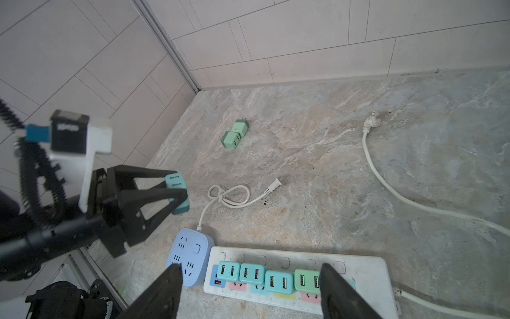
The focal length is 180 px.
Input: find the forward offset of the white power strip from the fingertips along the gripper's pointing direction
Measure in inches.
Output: about 4.3 in
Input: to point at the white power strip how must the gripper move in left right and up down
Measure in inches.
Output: 6.7 in right, then 6.0 in down
